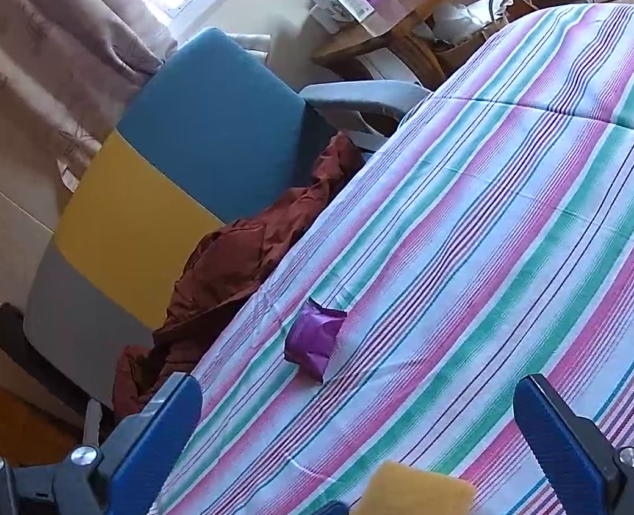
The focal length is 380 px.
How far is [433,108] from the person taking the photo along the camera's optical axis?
0.421 m

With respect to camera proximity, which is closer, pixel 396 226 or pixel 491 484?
pixel 491 484

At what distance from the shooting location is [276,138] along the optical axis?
91.1 cm

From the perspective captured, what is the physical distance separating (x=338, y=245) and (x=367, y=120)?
0.980 meters

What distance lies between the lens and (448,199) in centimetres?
31.6

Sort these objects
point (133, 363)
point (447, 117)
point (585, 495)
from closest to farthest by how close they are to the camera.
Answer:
point (585, 495) < point (447, 117) < point (133, 363)

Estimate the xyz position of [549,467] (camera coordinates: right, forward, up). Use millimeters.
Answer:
(59, 73, -55)

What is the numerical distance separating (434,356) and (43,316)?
1187 mm

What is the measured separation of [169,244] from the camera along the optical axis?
93.4 centimetres

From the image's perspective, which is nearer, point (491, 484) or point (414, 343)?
point (491, 484)

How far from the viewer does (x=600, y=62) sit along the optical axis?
0.831 feet

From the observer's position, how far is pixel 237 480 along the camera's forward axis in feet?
1.010

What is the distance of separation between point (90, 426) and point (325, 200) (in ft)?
3.299

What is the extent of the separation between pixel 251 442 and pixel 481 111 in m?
0.408

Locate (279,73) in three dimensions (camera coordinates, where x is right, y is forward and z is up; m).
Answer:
(-0.137, 1.142, 0.608)

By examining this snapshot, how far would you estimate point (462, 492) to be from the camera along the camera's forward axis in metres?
0.145

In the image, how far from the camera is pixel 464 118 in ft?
1.198

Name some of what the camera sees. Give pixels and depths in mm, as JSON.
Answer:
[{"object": "rust-red garment", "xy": [230, 277], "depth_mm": 576}]
